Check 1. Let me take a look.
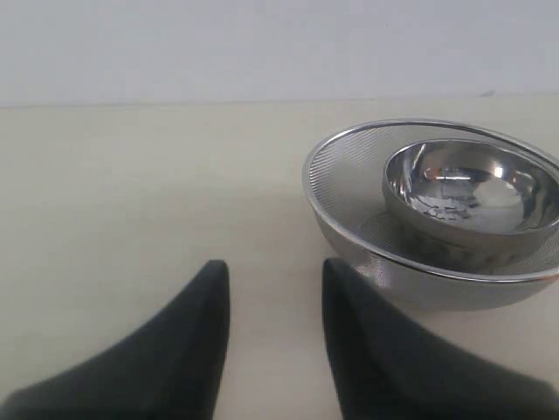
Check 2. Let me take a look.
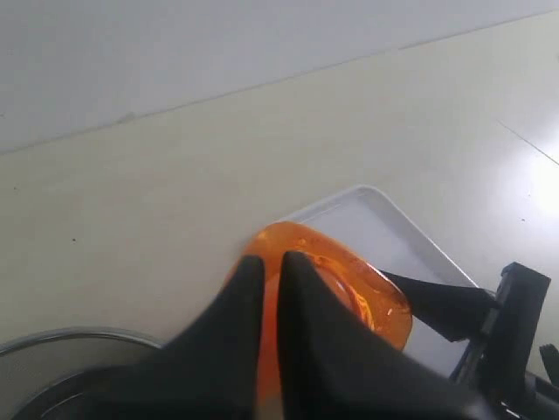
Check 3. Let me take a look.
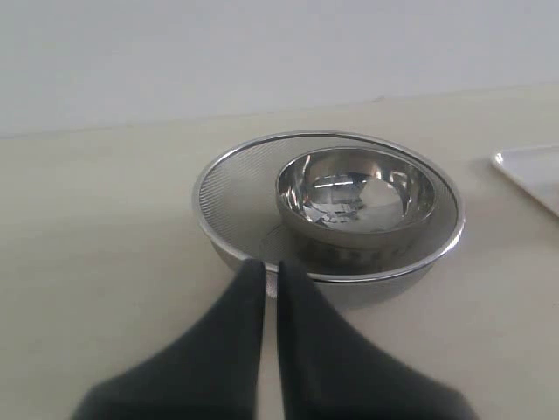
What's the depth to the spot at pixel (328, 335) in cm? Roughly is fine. The camera is 7 cm from the spot at pixel (328, 335).
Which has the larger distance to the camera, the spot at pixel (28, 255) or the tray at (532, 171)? The tray at (532, 171) is more distant.
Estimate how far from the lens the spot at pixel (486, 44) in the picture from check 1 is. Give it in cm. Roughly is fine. About 61 cm.
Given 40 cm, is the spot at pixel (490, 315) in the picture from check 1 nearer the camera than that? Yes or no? yes
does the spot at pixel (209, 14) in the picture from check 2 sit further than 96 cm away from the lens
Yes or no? no
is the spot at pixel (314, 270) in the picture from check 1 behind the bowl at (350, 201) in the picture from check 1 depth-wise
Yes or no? yes
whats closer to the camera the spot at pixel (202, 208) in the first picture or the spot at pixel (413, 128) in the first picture The spot at pixel (413, 128) in the first picture is closest.
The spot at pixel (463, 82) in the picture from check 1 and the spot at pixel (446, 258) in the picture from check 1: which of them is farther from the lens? That would be the spot at pixel (463, 82) in the picture from check 1.
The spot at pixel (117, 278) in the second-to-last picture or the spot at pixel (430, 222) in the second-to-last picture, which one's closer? I'd say the spot at pixel (117, 278) in the second-to-last picture.
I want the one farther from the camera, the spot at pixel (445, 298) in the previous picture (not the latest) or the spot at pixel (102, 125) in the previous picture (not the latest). The spot at pixel (102, 125) in the previous picture (not the latest) is further away.
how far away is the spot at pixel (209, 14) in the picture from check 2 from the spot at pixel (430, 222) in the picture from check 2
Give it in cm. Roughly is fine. About 36 cm, straight-line.
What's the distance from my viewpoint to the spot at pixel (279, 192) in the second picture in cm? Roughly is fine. Close to 50 cm.
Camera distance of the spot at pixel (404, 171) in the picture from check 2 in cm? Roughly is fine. 58 cm.
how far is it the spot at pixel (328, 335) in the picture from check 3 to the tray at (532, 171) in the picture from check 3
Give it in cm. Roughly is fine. I get 53 cm.
